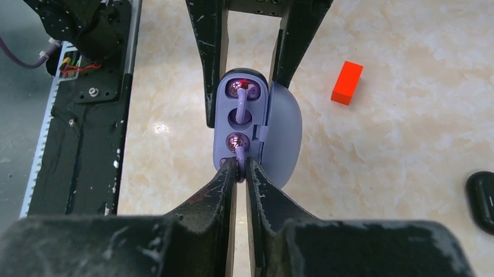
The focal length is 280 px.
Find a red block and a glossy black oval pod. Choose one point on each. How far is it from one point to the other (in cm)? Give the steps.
Red block: at (347, 82), depth ≈ 35.8 cm
Glossy black oval pod: at (493, 202), depth ≈ 28.8 cm
Gap in the image plane ≈ 18.6 cm
Depth gap = 35.8 − 28.8 = 7.0 cm
Straight-line distance = √(gap in the image plane² + depth gap²) = √(18.6² + 7.0²) = 19.9 cm
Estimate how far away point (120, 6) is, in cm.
48.5
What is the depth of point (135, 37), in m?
0.463
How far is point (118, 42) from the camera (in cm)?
45.0
